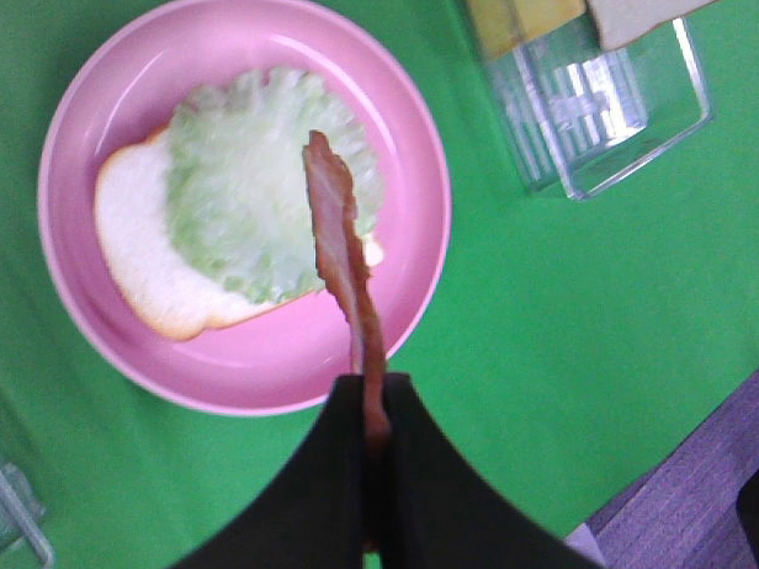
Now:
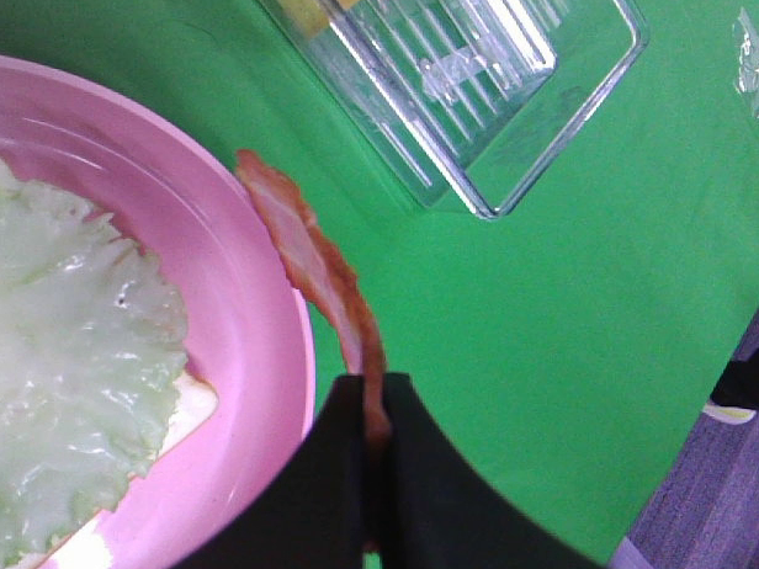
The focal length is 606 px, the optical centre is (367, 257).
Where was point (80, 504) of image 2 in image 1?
[304, 281]
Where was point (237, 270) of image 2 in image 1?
[412, 186]
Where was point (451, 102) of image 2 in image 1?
[567, 128]
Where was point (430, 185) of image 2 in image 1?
[540, 177]
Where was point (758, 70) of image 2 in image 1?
out of view
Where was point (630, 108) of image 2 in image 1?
[694, 174]
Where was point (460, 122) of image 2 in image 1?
[570, 142]
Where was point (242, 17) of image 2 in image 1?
[451, 38]
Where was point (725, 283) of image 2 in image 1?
[742, 332]
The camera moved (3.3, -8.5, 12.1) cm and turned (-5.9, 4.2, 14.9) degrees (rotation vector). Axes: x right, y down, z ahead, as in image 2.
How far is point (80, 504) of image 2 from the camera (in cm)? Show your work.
Same point in image 1: (304, 281)
Lens distortion: small
Corrected for the turn = (304, 281) rotated by (5.9, -4.2, -14.9) degrees = (259, 240)
Parallax in y = 240 − 504 = -264 px
Pixels from centre = 240 − 257 = -17 px
Depth = (focal length × move down − pixels from centre × move ahead) ÷ parallax = (606 × (-8.5) − (-17) × 12.1) ÷ (-264) = (-5151 − (-205.7)) ÷ (-264) = -4945.3 ÷ (-264) = 18.7 cm
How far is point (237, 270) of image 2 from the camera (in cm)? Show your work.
Same point in image 1: (412, 186)
Lens distortion: small
Corrected for the turn = (412, 186) rotated by (5.9, -4.2, -14.9) degrees = (340, 119)
Parallax in y = 119 − 270 = -151 px
Pixels from centre = 119 − 257 = -138 px
Depth = (focal length × move down − pixels from centre × move ahead) ÷ parallax = (606 × (-8.5) − (-138) × 12.1) ÷ (-151) = (-5151 − (-1669.8)) ÷ (-151) = -3481.2 ÷ (-151) = 23.1 cm
